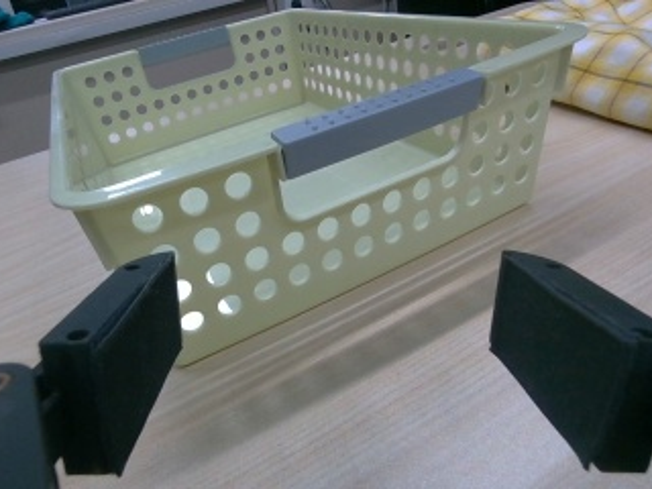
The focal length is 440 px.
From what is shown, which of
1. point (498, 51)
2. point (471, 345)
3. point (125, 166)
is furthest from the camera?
point (125, 166)

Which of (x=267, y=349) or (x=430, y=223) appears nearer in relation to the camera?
(x=267, y=349)

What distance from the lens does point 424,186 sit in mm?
185

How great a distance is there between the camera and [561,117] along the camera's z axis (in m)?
0.318

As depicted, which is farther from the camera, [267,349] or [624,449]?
[267,349]

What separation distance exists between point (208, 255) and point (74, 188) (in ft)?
0.163

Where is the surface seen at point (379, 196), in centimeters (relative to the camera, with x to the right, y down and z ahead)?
(2.1, -1.9, 17.3)

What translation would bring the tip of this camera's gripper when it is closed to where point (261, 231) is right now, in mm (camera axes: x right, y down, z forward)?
(-26, -12, 41)

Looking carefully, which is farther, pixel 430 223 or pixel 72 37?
pixel 72 37

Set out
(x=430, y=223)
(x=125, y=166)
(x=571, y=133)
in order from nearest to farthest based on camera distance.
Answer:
(x=430, y=223) < (x=571, y=133) < (x=125, y=166)

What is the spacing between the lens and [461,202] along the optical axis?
202mm

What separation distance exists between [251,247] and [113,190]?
0.052m

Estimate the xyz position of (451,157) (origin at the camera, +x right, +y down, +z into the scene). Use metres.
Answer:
(0.051, -0.035, 0.183)

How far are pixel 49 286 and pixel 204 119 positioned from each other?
0.695ft

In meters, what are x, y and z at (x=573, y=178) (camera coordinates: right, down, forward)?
(0.135, -0.036, 0.249)

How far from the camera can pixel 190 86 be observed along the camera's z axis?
378 mm

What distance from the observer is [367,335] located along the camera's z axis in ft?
0.572

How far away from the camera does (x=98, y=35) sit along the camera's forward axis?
132.6cm

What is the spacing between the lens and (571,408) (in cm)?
7.7

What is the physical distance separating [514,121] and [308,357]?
13.2 cm

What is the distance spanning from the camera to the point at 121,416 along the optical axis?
7.0 cm

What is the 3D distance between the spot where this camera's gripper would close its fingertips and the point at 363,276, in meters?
0.081

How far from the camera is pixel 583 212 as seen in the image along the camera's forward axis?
0.724ft

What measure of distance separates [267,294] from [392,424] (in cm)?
6.6

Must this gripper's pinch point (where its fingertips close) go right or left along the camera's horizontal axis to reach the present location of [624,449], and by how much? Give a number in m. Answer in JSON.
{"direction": "right", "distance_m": 0.042}

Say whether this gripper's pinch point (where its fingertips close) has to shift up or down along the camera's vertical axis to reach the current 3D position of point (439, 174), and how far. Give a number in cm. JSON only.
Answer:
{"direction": "up", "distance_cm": 3.6}

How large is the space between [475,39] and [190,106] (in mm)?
249
